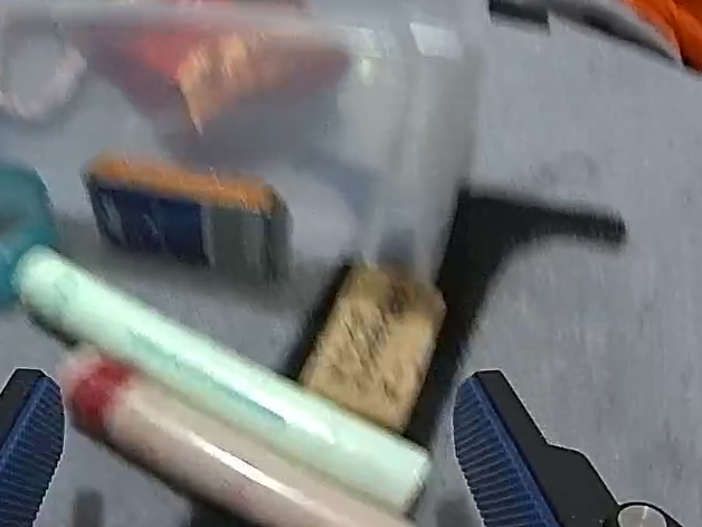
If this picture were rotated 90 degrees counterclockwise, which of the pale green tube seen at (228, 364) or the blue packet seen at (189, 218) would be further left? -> the blue packet
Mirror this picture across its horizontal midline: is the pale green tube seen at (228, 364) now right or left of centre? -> left
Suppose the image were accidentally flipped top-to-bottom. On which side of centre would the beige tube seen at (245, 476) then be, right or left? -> left
